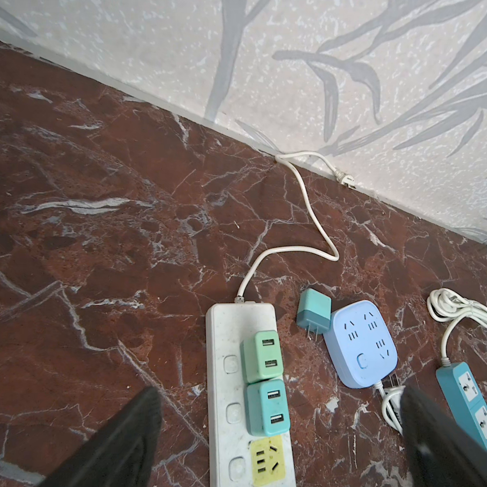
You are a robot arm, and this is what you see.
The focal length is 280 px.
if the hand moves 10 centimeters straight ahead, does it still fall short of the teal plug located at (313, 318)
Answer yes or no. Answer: yes
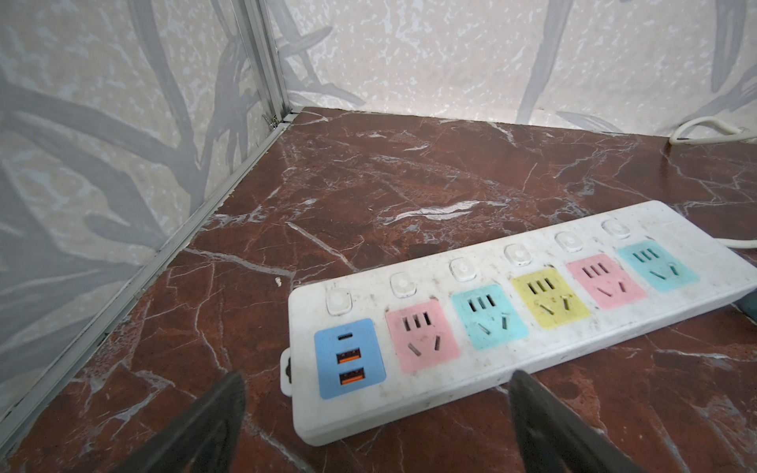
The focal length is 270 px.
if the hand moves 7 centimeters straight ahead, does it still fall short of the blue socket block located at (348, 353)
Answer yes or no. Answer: no
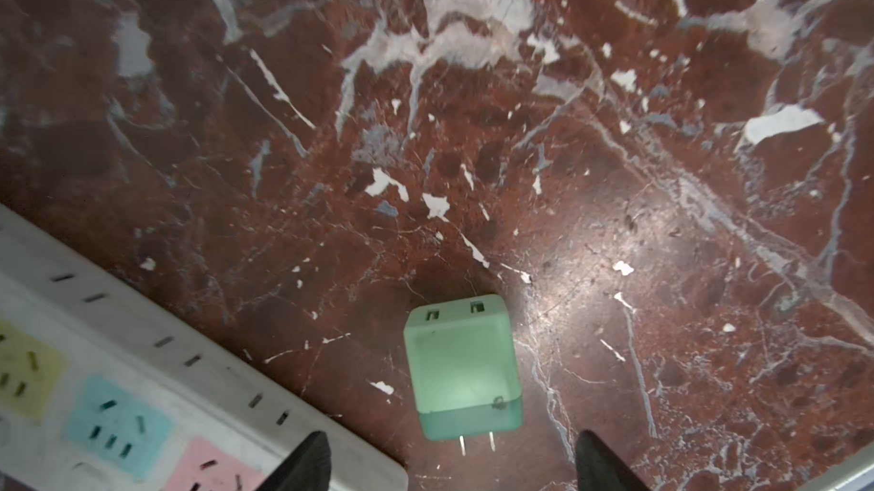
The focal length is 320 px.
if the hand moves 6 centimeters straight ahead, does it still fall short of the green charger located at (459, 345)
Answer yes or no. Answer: no
